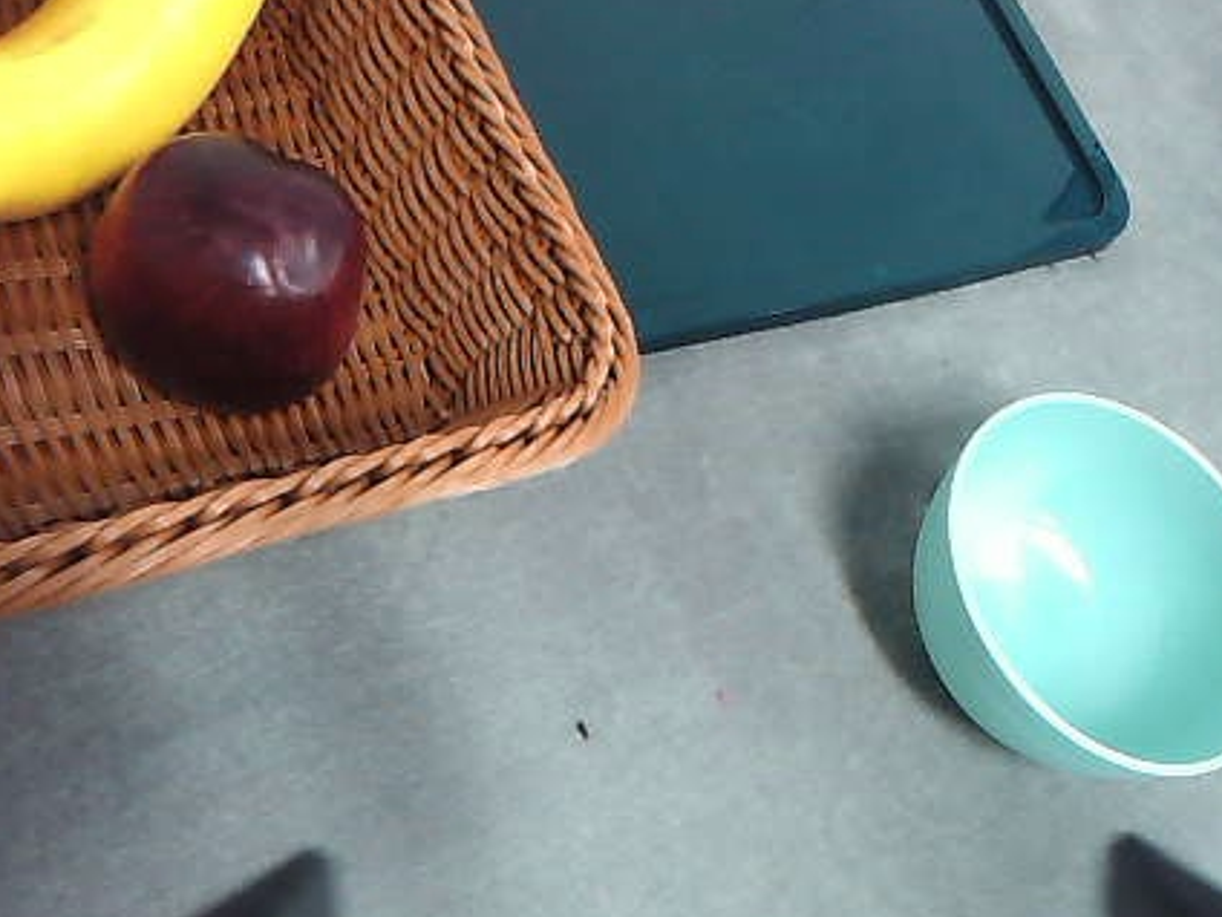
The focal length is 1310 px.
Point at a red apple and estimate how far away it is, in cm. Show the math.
Location: (226, 252)
Edge pixels: (178, 392), (274, 158)
Apparent size = sqrt((274 - 178)^2 + (392 - 158)^2) = 253 px
True size: about 5.9 cm
Distance from the camera = focal length * true size / apparent size = 1310 * 5.9 / 253 = 30.5 cm
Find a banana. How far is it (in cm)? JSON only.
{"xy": [7, 128], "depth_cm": 29.8}
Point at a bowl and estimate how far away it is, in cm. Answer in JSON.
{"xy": [1102, 621], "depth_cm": 43.7}
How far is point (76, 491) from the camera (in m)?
0.313
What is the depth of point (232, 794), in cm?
31.0
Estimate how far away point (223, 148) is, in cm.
30.0
